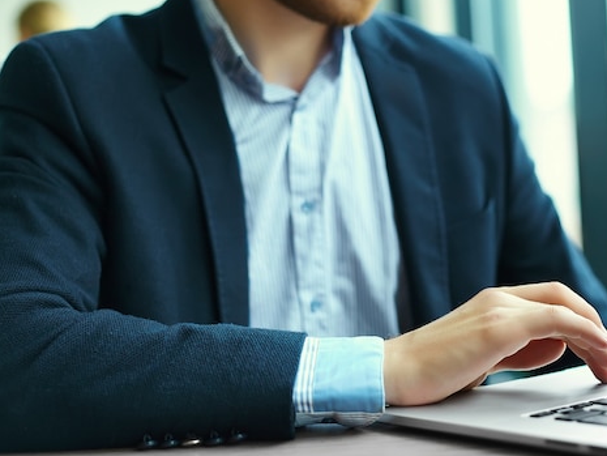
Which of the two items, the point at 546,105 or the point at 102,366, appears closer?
the point at 102,366

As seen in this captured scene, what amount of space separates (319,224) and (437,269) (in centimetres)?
18

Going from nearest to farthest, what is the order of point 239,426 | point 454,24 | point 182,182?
point 239,426 < point 182,182 < point 454,24

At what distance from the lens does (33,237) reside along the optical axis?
1013 millimetres

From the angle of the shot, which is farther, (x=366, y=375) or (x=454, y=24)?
(x=454, y=24)

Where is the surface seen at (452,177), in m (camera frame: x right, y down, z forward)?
(0.22, -0.08, 1.40)

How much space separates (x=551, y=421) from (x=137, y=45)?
2.90ft

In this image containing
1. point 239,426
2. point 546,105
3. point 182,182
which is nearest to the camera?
point 239,426

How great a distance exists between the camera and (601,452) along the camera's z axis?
58 centimetres

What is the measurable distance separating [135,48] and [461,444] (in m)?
0.84

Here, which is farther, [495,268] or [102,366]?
[495,268]

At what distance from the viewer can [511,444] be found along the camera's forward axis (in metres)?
0.67

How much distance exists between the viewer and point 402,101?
4.65 ft

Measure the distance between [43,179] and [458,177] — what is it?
610mm

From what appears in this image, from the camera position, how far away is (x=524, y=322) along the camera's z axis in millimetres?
787

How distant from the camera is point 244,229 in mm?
1242

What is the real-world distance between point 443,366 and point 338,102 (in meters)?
0.69

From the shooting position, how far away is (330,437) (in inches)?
29.9

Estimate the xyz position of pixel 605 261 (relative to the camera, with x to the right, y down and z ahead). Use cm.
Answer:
(70, 8, 214)

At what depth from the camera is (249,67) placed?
137cm

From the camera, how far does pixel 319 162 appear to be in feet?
4.55

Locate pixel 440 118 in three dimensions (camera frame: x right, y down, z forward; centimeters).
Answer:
(21, -17, 144)

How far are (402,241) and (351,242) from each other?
0.08 m
